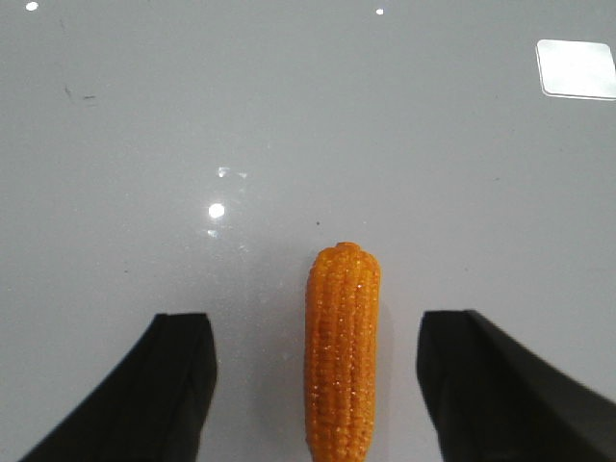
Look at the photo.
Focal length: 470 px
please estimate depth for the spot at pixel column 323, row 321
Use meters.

It's roughly 0.27 m from the lens.

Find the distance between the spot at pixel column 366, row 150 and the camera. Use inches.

The camera is 15 in from the spot at pixel column 366, row 150.

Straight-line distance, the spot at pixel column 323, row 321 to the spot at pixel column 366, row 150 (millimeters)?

Estimated: 166 mm.

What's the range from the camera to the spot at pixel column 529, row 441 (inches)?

3 in or so.

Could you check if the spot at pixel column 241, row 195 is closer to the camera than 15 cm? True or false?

false

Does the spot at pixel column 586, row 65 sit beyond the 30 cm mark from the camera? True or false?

true

